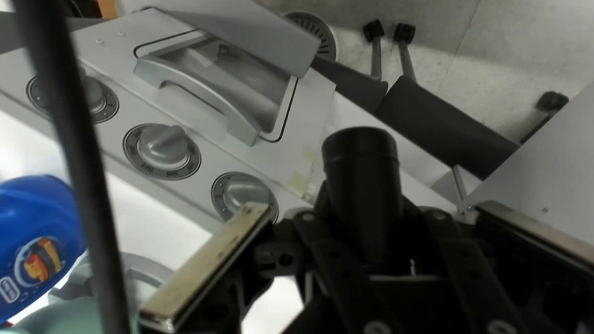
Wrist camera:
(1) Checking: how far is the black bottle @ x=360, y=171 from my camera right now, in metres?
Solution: Its depth is about 0.132 m.
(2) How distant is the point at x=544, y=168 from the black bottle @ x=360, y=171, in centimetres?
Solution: 34.5 cm or so.
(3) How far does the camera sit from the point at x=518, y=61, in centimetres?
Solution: It's about 97.2 cm away.
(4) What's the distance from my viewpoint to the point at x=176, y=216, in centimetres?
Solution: Its depth is about 22.4 cm.
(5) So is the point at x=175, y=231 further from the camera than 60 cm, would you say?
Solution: no
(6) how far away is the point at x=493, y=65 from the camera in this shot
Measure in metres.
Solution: Estimated at 0.991 m.
